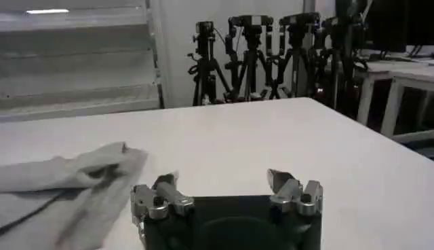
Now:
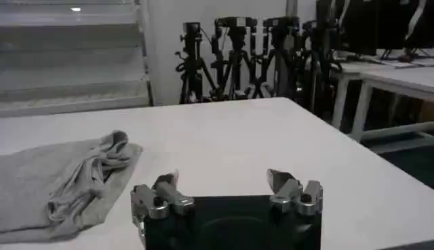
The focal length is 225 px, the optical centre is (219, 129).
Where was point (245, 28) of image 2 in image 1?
[261, 27]
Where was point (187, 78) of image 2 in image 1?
[200, 80]
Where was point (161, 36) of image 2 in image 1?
[173, 38]
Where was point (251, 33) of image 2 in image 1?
[267, 32]
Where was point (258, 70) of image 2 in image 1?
[274, 72]
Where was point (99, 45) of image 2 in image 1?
[111, 48]
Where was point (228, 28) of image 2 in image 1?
[242, 27]
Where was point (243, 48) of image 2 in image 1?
[258, 48]
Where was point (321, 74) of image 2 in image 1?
[342, 74]
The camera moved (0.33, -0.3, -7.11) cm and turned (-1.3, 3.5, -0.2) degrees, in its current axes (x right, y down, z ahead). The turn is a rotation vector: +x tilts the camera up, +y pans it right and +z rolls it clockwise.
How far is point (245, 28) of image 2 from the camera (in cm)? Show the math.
Match in image 1: (261, 27)
Lens distortion: small
With the camera's turn undone = (261, 27) rotated by (1.3, -3.5, 0.2) degrees = (248, 22)
Shift in y = 22 − 28 = -6 px, too small to triangulate
Depth by eye ≈ 125.9 cm
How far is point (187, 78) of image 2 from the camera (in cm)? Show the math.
Match in image 1: (200, 80)
Lens distortion: small
With the camera's turn undone = (200, 80) rotated by (1.3, -3.5, 0.2) degrees = (186, 74)
Shift in y = 74 − 78 = -4 px, too small to triangulate
Depth by eye ≈ 119.5 cm
